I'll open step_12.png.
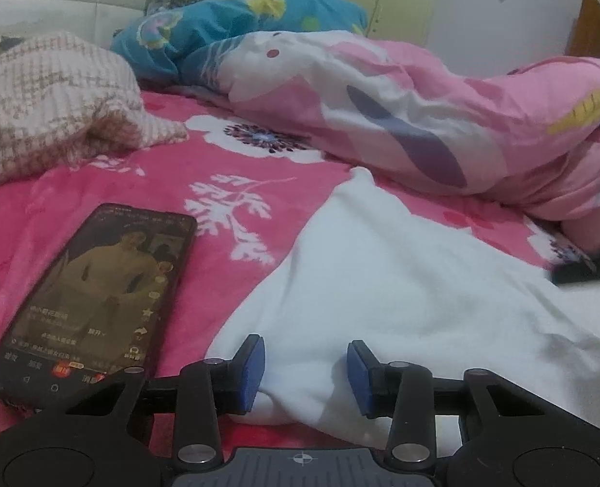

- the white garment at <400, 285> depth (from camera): 19.1 cm
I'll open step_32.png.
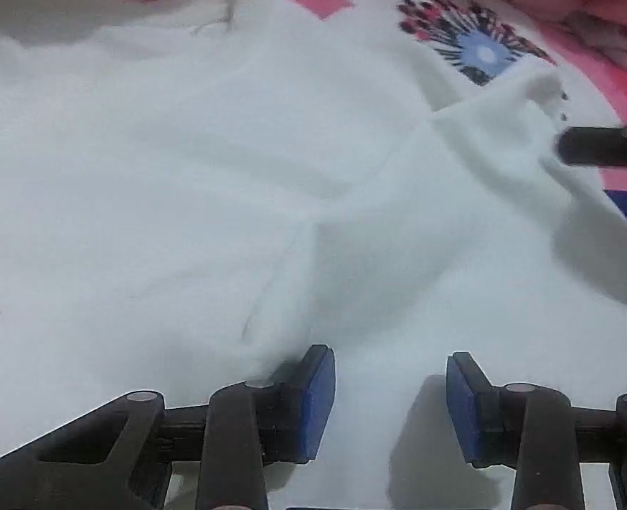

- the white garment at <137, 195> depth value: 15.8 cm
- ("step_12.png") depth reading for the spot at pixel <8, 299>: 12.7 cm
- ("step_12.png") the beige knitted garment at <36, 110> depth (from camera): 24.6 cm
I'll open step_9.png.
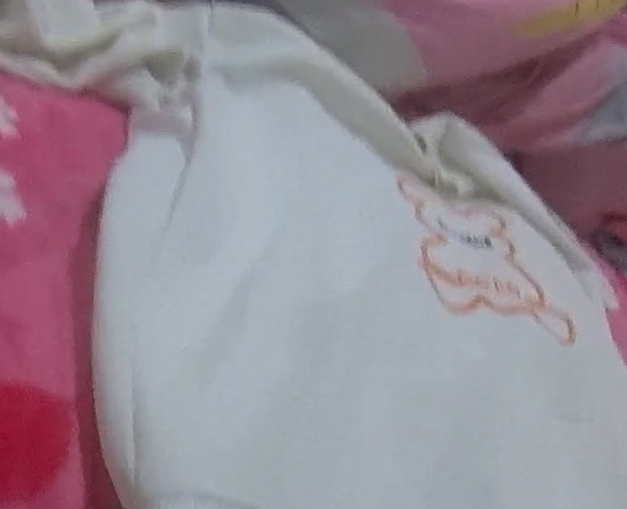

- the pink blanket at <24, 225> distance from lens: 25.3 cm
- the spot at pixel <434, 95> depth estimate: 70.8 cm
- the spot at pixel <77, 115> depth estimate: 35.0 cm
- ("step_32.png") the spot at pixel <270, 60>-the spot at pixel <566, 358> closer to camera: The spot at pixel <566, 358>
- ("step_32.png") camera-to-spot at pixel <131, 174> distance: 16.4 cm
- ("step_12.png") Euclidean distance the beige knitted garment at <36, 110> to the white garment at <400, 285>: 33.1 cm
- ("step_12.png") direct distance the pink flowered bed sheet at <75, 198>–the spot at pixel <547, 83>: 66.5 cm
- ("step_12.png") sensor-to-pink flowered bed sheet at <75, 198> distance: 21.5 cm
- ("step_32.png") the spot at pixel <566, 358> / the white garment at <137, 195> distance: 15.1 cm
